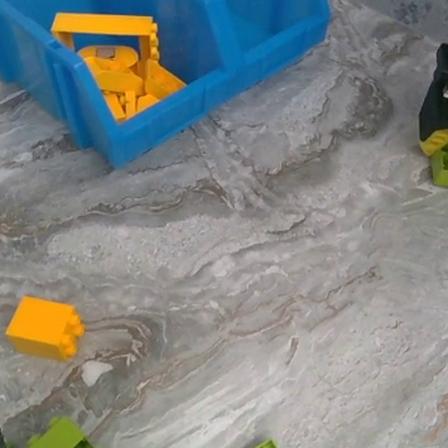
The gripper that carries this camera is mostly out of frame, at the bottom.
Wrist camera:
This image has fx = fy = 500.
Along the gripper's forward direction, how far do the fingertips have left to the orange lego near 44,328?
220 millimeters.
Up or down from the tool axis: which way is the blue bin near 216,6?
Up.
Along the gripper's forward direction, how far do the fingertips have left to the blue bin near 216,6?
437 millimeters.
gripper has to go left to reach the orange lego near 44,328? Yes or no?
Yes.
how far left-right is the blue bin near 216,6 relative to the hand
Left by 21 millimeters.
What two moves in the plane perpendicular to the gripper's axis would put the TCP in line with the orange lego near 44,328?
Left by 135 millimeters, then down by 121 millimeters.
